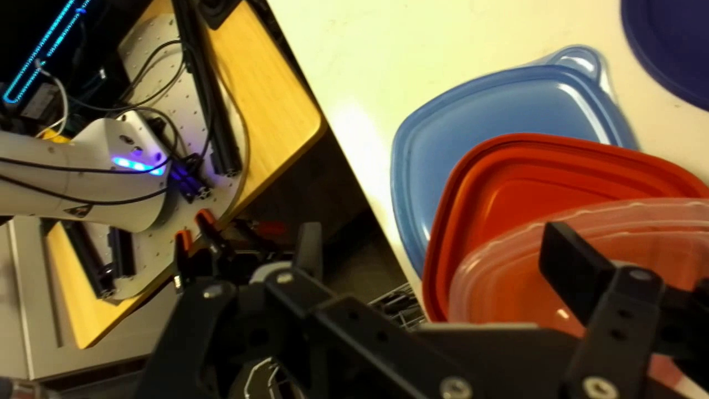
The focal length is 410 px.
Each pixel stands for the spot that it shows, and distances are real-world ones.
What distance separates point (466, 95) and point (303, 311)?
27.6 cm

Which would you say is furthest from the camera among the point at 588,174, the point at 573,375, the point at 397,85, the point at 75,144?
the point at 75,144

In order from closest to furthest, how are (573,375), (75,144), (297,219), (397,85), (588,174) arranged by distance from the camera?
1. (573,375)
2. (588,174)
3. (397,85)
4. (75,144)
5. (297,219)

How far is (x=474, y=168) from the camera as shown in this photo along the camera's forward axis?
288 millimetres

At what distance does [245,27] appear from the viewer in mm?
685

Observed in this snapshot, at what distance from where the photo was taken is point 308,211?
1633 millimetres

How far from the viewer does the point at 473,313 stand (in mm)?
255

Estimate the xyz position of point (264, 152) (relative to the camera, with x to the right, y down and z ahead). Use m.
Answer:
(-0.147, -0.075, 0.643)

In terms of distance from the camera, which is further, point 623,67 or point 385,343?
point 623,67

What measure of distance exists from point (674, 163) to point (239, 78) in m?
0.61

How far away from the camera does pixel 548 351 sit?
0.09m

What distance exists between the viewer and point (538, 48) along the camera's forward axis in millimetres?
310

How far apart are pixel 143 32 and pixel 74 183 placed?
37.9 centimetres

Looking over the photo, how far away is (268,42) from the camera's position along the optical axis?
657mm

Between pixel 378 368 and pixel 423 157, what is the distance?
280 mm

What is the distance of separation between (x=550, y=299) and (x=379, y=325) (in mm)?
217

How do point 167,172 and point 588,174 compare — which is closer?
point 588,174

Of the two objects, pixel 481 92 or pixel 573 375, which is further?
pixel 481 92

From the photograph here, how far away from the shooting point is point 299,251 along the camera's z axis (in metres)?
0.13

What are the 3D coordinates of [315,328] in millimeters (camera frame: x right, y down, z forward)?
(-10, 29, 93)

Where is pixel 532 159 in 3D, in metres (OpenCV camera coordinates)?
(0.119, -0.027, 0.275)

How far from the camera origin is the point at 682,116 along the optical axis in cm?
26.3

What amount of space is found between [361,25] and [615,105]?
0.23m
